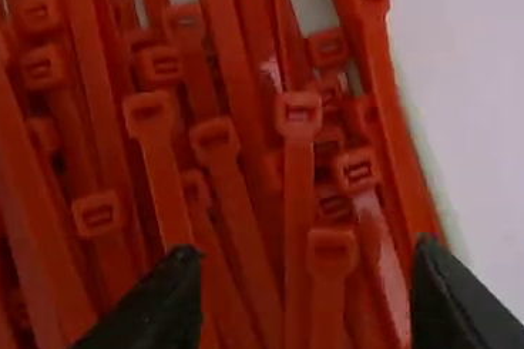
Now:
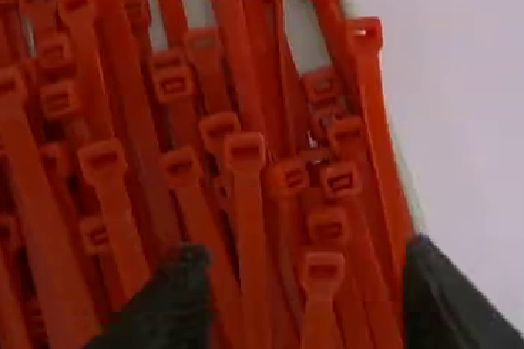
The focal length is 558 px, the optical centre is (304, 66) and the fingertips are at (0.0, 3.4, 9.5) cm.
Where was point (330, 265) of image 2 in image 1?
[339, 245]
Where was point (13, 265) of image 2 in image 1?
out of view
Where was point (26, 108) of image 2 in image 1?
[9, 74]
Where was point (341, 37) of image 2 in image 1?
out of view
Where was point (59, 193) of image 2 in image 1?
[46, 172]
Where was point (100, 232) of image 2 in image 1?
[95, 214]
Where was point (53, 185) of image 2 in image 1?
[41, 163]
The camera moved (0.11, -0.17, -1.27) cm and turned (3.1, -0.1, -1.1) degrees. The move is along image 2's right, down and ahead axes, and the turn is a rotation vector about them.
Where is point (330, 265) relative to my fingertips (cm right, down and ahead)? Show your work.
Match in image 1: (339, 245)
Lens distortion: small
Without the rotation = (339, 245) rotated by (-3.1, 0.1, 1.1) degrees = (337, 280)
Disparity in y = 280 − 265 = 15 px
Pixels from centre = 280 − 66 = 214 px
Depth = (focal length × move down − pixels from centre × move ahead) ÷ disparity = (558 × (-0.17) − 214 × (-1.27)) ÷ 15 = (-94.86 − (-271.78)) ÷ 15 = 176.92 ÷ 15 = 11.8 cm
Right of the camera = (x − centre x) × depth ÷ focal length = (330 − 304) × 11.8 ÷ 558 = 0.5 cm
Down from the camera = (y − centre y) × depth ÷ focal length = (265 − 66) × 11.8 ÷ 558 = 4.2 cm
From the fingertips = (right, down, depth) − fingertips = (0.5, 4.2, 11.8) − (0.0, 3.4, 9.5) = (0.5, 0.8, 2.3) cm
Between the fingers? no
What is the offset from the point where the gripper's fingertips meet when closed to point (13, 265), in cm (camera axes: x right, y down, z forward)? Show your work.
Match in image 1: out of view, so can't triangulate
Depth by eye ≈ 11.9 cm
Right of the camera = (x − centre x) × depth ÷ focal length = (13 − 304) × 11.9 ÷ 558 = -6.2 cm
Down from the camera = (y − centre y) × depth ÷ focal length = (265 − 66) × 11.9 ÷ 558 = 4.2 cm
From the fingertips = (right, down, depth) − fingertips = (-6.2, 4.2, 11.9) − (0.0, 3.4, 9.5) = (-6.2, 0.8, 2.4) cm
Between the fingers? no
